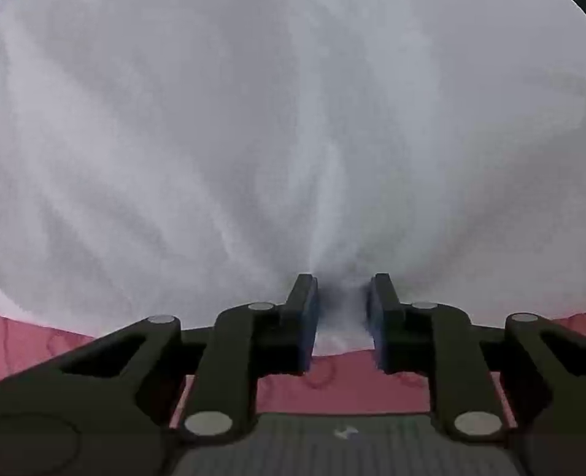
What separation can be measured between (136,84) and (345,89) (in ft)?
0.28

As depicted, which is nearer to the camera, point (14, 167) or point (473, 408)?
point (473, 408)

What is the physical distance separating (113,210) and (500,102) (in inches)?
6.36

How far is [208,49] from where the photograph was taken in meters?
0.18

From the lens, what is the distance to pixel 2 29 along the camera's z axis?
17.3 centimetres

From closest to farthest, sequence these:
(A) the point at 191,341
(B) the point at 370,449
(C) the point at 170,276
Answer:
(B) the point at 370,449 → (A) the point at 191,341 → (C) the point at 170,276

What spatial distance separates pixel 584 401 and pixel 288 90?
0.15m

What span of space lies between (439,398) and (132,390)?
0.05 m

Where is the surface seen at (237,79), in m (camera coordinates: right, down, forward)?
(-0.023, -0.062, 0.176)

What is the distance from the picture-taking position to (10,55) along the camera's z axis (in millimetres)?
170

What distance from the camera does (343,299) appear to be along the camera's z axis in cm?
15.3

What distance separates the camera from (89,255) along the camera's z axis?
152 millimetres

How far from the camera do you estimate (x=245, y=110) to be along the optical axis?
0.565ft

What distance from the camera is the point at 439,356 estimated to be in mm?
82

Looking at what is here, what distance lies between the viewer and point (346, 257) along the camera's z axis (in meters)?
0.15

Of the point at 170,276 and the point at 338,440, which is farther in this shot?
the point at 170,276

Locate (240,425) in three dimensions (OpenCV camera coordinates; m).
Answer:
(-0.008, 0.028, 0.065)
